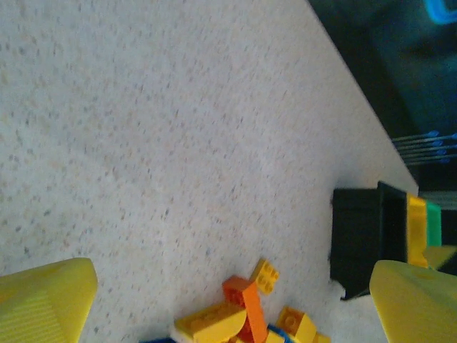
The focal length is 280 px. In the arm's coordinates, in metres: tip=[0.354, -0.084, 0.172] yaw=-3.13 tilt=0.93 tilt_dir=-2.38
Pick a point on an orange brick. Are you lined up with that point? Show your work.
Orange brick: at (240, 291)
Where the gripper would land if it went straight down: (85, 233)
Gap right in the picture ~ 0.137 m
Gap up in the picture ~ -0.064 m
Picture right, in the arm's axes = (cos(yaw), sin(yaw)) = (cos(-3.13), sin(-3.13)) = (-1.000, -0.012)
Picture up, in the arm's axes = (-sin(yaw), cos(yaw)) = (0.012, -1.000)
Move = gap right * picture right + gap up * picture up = 0.137 * (-1.000, -0.012) + (-0.064) * (0.012, -1.000) = (-0.138, 0.062) m
Target = tip + move = (0.354, -0.084) + (-0.138, 0.062) = (0.216, -0.022) m
Length of the move = sqrt((-0.138)**2 + 0.062**2) = 0.151 m
Lined up (within 0.02 m)? 0.151 >= 0.02, so no
